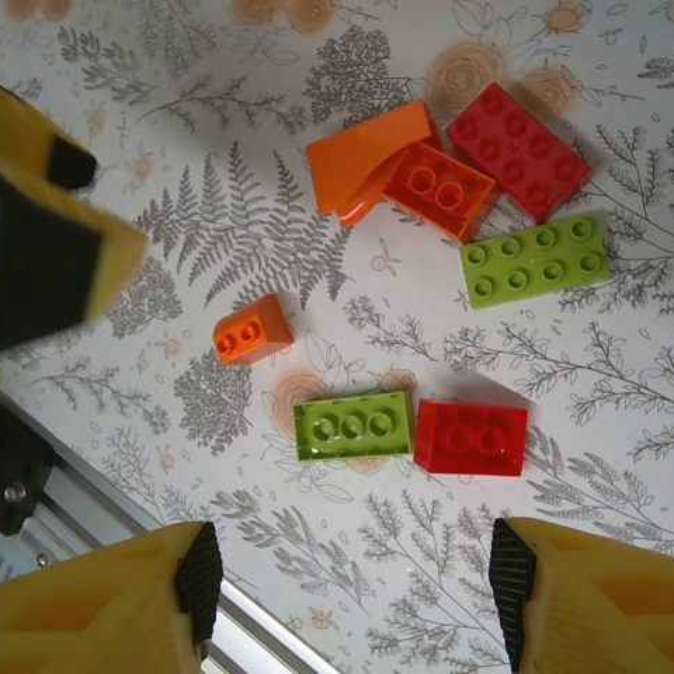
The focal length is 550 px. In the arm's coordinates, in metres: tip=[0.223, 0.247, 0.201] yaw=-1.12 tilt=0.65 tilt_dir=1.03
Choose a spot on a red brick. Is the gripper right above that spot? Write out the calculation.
Red brick: pixel (469, 435)
Where the gripper would land: (497, 443)
Offset right in the image ≈ -0.011 m
Offset up in the image ≈ 0.004 m
Image right, in the arm's axes = (cos(yaw), sin(yaw)) = (cos(-1.12), sin(-1.12)) = (0.436, -0.900)
Image up, in the arm's axes = (-sin(yaw), cos(yaw)) = (0.900, 0.436)
Move = offset right × image right + offset up × image up = -0.011 × (0.436, -0.900) + 0.004 × (0.900, 0.436) = (-0.001, 0.012) m
Goal = tip + move = (0.223, 0.247) + (-0.001, 0.012) = (0.222, 0.259) m
Length of the move = √((-0.001)² + 0.012²) = 0.012 m
Lined up (within 0.02 m)? 0.012 < 0.02, so yes
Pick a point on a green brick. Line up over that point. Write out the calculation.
Green brick: pixel (532, 260)
Where the gripper would land: (497, 443)
Offset right in the image ≈ 0.020 m
Offset up in the image ≈ 0.085 m
Image right, in the arm's axes = (cos(yaw), sin(yaw)) = (cos(-1.12), sin(-1.12)) = (0.436, -0.900)
Image up, in the arm's axes = (-sin(yaw), cos(yaw)) = (0.900, 0.436)
Move = offset right × image right + offset up × image up = 0.020 × (0.436, -0.900) + 0.085 × (0.900, 0.436) = (0.085, 0.019) m
Goal = tip + move = (0.223, 0.247) + (0.085, 0.019) = (0.308, 0.266) m
Length of the move = √(0.085² + 0.019²) = 0.087 m
Lined up before the move (within 0.02 m)? 0.087 ≥ 0.02, so no
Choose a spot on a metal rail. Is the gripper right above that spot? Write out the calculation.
Metal rail: pixel (79, 506)
Where the gripper would land: (497, 443)
Offset right in the image ≈ -0.280 m
Offset up in the image ≈ -0.049 m
Image right, in the arm's axes = (cos(yaw), sin(yaw)) = (cos(-1.12), sin(-1.12)) = (0.436, -0.900)
Image up, in the arm's axes = (-sin(yaw), cos(yaw)) = (0.900, 0.436)
Move = offset right × image right + offset up × image up = -0.280 × (0.436, -0.900) + (-0.049) × (0.900, 0.436) = (-0.166, 0.231) m
Goal = tip + move = (0.223, 0.247) + (-0.166, 0.231) = (0.057, 0.478) m
Length of the move = √((-0.166)² + 0.231²) = 0.284 m
Lined up (within 0.02 m)? 0.284 ≥ 0.02, so no
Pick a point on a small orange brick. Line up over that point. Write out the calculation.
Small orange brick: pixel (250, 334)
Where the gripper would land: (497, 443)
Offset right in the image ≈ -0.124 m
Offset up in the image ≈ 0.057 m
Image right, in the arm's axes = (cos(yaw), sin(yaw)) = (cos(-1.12), sin(-1.12)) = (0.436, -0.900)
Image up, in the arm's axes = (-sin(yaw), cos(yaw)) = (0.900, 0.436)
Move = offset right × image right + offset up × image up = -0.124 × (0.436, -0.900) + 0.057 × (0.900, 0.436) = (-0.003, 0.136) m
Goal = tip + move = (0.223, 0.247) + (-0.003, 0.136) = (0.220, 0.383) m
Length of the move = √((-0.003)² + 0.136²) = 0.136 m
Lined up before the move (within 0.02 m)? 0.136 ≥ 0.02, so no
